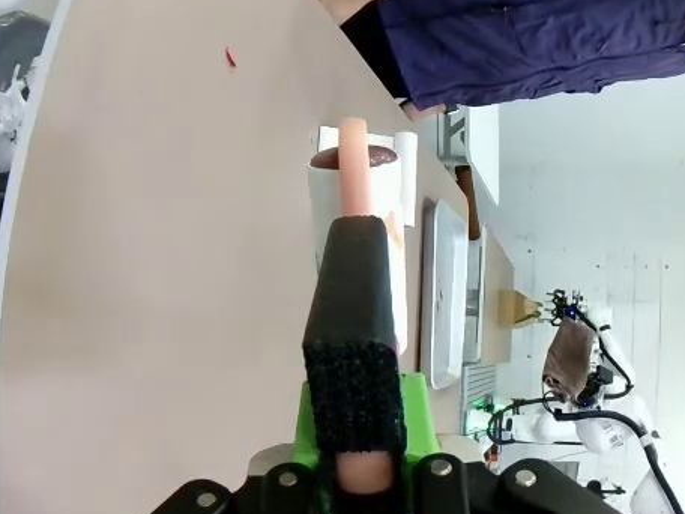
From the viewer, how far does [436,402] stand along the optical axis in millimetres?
1068

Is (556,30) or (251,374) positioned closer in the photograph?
(251,374)

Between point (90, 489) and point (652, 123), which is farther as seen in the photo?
point (652, 123)

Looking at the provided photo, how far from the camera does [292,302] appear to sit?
53.8 cm

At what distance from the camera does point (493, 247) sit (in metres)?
2.464

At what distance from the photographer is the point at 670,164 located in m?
3.466

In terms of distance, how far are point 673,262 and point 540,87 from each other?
3284 mm

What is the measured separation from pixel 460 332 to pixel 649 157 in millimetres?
3116

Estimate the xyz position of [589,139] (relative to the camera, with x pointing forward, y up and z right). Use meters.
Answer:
(3.448, 0.834, 1.708)

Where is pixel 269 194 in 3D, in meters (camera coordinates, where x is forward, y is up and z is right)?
(0.500, 0.058, -0.068)

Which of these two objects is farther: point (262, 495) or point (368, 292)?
point (368, 292)

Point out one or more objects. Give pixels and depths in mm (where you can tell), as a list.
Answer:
- crumb (230, 56): 433 mm
- pink-handled lint roller (358, 209)
- table (149, 262): 356 mm

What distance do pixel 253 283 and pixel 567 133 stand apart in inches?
138.73

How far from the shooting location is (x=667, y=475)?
1006mm

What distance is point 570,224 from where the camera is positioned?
12.499 feet

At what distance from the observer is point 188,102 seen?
0.388m

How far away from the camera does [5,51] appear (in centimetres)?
68.5

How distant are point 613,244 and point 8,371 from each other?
4032 mm
